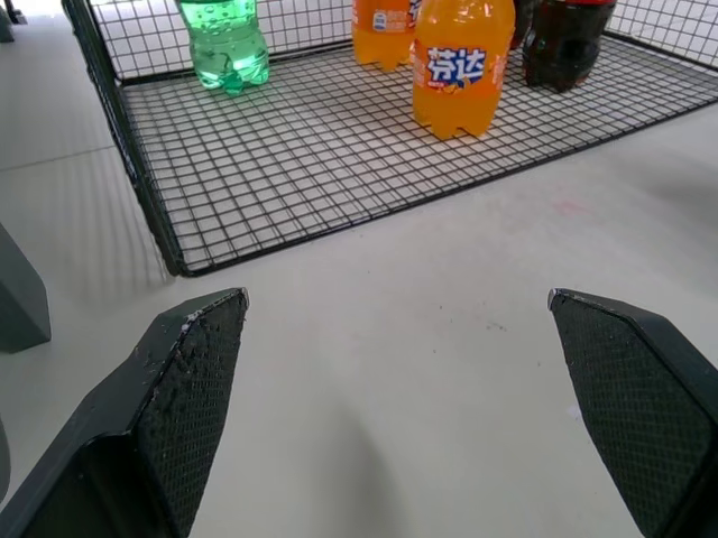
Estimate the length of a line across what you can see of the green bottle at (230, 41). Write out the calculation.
Actual size ≈ 5.7 cm
Edges: (190, 51), (260, 34)
Size in the image = sqrt((260 - 190)^2 + (51 - 34)^2) = 72 px
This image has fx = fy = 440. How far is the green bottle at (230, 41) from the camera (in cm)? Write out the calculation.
Distance = focal length * actual size / size in the image = 440 * 5.7 / 72 = 34.8 cm
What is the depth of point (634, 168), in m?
0.29
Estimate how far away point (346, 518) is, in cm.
13.7
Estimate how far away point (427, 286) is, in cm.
21.2
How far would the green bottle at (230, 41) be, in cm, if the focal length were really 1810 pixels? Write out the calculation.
Distance = focal length * actual size / size in the image = 1810 * 5.7 / 72 = 143.3 cm
